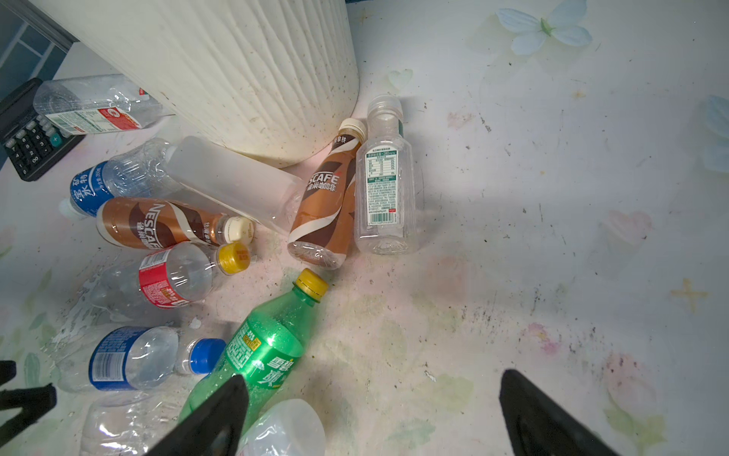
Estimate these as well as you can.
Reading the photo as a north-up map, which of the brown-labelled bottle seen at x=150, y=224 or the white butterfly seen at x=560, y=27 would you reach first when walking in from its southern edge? The brown-labelled bottle
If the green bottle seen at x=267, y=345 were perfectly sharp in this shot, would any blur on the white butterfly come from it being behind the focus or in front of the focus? Behind the focus
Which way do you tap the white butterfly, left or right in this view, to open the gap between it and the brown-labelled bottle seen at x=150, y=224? Right
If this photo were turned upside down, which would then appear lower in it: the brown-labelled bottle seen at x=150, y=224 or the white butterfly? The white butterfly
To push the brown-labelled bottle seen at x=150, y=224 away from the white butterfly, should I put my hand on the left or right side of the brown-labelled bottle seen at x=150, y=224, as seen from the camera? Right
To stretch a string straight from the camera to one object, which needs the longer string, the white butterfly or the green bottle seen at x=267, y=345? The white butterfly
